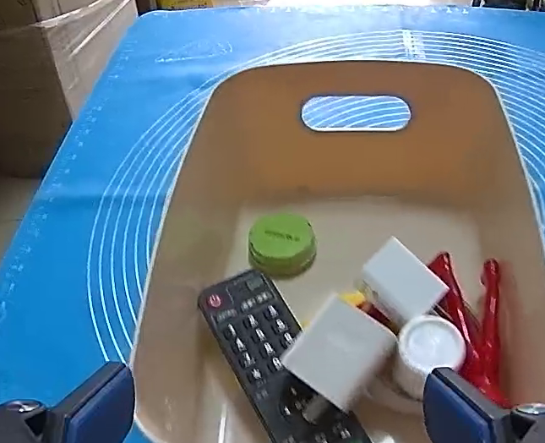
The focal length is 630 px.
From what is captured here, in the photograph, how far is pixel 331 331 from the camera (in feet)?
1.131

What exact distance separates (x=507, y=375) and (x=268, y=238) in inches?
7.97

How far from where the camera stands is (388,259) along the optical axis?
37.2cm

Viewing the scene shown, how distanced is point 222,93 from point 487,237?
0.215 meters

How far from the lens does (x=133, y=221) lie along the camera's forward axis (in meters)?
0.524

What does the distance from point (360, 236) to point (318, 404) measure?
0.167 metres

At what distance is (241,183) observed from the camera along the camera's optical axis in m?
0.496

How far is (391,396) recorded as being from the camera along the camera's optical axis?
35.4 centimetres

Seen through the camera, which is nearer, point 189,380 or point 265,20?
point 189,380

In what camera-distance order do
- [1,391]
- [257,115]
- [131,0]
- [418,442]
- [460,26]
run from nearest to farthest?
1. [418,442]
2. [1,391]
3. [257,115]
4. [460,26]
5. [131,0]

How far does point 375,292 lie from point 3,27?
95.2 cm

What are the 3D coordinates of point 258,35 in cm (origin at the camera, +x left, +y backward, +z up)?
(1.7, -72.2, 21.9)

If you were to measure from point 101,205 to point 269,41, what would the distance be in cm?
29.2

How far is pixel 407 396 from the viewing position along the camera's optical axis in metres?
0.350

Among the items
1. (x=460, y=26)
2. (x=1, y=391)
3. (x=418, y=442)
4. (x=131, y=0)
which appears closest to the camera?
(x=418, y=442)

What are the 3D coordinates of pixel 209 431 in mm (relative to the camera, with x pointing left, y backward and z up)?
(40, -375, -130)

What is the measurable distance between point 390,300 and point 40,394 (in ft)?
0.821

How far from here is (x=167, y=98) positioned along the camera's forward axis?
64.8cm

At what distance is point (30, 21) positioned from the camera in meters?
1.024

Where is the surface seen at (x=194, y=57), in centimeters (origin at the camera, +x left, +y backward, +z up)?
(8.9, -70.0, 18.6)

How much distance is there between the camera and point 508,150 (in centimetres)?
38.2

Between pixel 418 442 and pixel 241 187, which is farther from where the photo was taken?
pixel 241 187

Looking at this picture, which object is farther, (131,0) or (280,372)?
(131,0)
